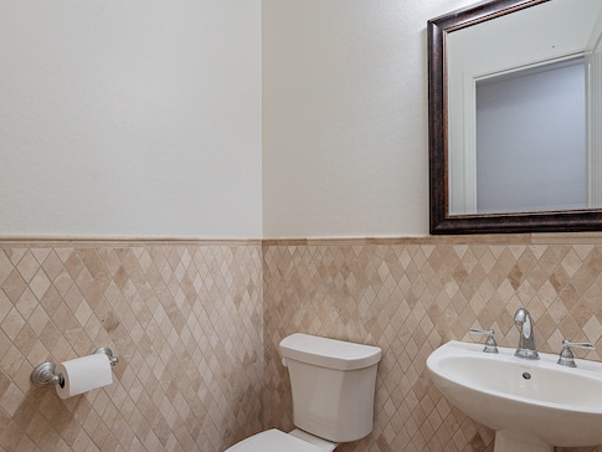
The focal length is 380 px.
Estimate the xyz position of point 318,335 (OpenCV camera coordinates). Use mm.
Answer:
(78, 499, 1707)

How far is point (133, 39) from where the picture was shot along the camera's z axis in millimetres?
1408

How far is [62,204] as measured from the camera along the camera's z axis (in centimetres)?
120

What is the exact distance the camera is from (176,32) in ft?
5.14

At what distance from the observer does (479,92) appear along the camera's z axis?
1.38m

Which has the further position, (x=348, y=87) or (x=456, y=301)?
(x=348, y=87)

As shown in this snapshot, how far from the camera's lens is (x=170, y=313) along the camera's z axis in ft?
4.85

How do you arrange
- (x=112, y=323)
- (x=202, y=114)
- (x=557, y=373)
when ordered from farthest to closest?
(x=202, y=114), (x=112, y=323), (x=557, y=373)

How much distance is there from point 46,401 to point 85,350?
6.6 inches

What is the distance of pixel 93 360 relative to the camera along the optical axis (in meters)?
1.14

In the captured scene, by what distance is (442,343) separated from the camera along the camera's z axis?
1.39 metres

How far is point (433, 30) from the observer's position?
4.76 feet

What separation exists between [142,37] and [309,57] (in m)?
0.73

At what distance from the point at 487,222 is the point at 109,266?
1311 mm

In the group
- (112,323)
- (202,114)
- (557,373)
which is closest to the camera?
(557,373)

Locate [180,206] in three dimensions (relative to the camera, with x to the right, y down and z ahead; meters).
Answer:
(-0.49, -0.08, 1.54)

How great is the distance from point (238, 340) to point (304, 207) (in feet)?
2.27

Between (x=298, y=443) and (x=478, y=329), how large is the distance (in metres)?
0.80

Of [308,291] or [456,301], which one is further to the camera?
[308,291]

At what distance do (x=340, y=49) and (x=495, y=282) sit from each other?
3.83ft

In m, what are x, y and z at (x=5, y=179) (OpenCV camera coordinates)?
(-0.84, -0.13, 1.09)

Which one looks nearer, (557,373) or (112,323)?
(557,373)

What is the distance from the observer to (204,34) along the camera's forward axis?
5.53 ft
